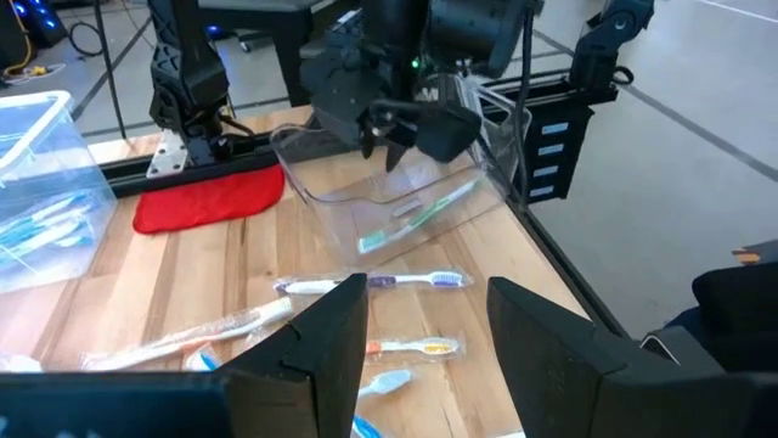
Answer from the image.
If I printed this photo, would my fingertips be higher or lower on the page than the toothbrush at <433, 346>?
Higher
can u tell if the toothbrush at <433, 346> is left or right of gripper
Right
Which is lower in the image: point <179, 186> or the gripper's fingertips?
The gripper's fingertips
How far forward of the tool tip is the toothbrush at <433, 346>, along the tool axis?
0.185 m
